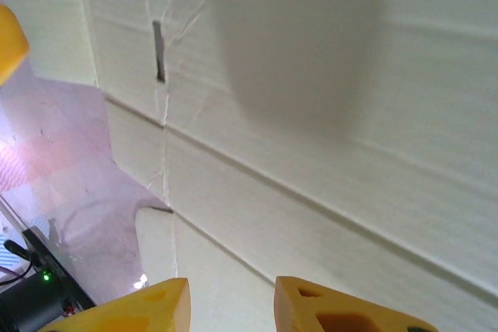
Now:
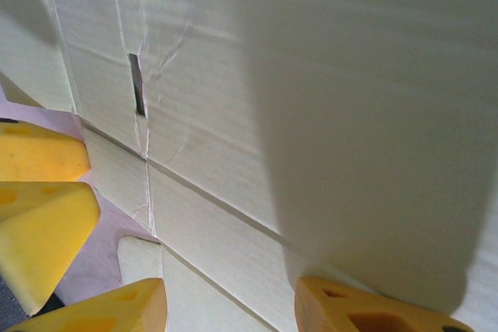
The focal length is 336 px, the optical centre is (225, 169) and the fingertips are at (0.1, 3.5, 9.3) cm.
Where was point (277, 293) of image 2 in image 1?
[285, 250]
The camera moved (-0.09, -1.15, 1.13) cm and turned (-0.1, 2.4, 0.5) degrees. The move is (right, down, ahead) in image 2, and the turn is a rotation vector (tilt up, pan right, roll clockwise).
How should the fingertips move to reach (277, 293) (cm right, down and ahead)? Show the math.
In image 1: (285, 250)
Lens distortion: small
Corrected for the turn = (285, 250) rotated by (0.1, -2.4, -0.5) degrees = (271, 248)
Disparity in y = 248 − 293 = -45 px
Pixels from centre = 248 − 169 = 79 px
Depth = (focal length × move down − pixels from centre × move ahead) ÷ disparity = (336 × (-1.15) − 79 × 1.13) ÷ (-45) = (-386.4 − 89.27) ÷ (-45) = -475.67 ÷ (-45) = 10.6 cm
Right of the camera = (x − centre x) × depth ÷ focal length = (277 − 225) × 10.6 ÷ 336 = 1.6 cm
Down from the camera = (y − centre y) × depth ÷ focal length = (293 − 169) × 10.6 ÷ 336 = 3.9 cm
From the fingertips = (right, down, depth) − fingertips = (1.6, 3.9, 10.6) − (0.1, 3.5, 9.3) = (1.5, 0.4, 1.3) cm
Between the fingers? maybe
